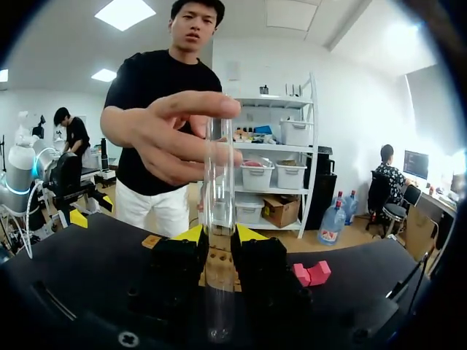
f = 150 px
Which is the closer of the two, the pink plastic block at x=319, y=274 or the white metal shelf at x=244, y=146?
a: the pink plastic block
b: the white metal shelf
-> a: the pink plastic block
